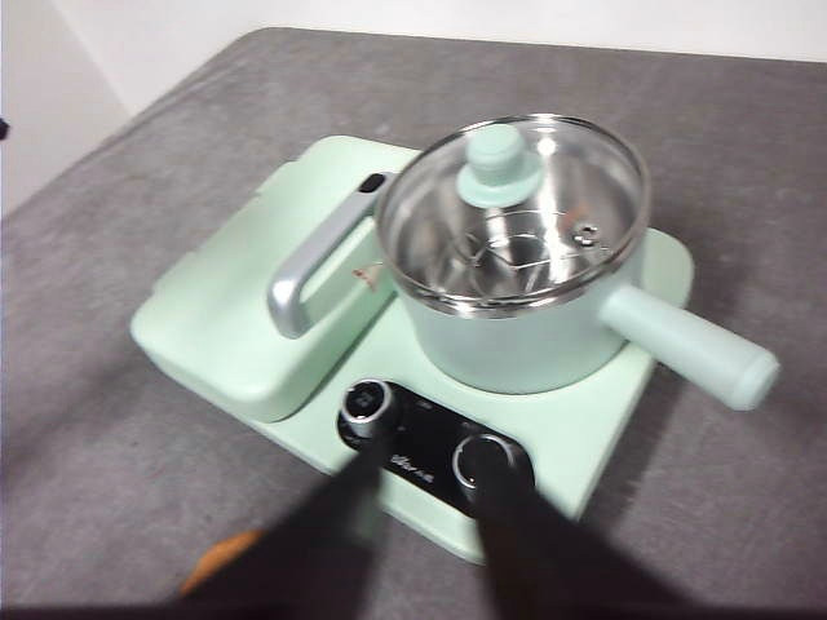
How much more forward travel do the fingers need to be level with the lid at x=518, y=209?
Approx. 0.214 m.
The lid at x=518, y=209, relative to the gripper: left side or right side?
Right.
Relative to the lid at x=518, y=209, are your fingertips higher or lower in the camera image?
Lower.
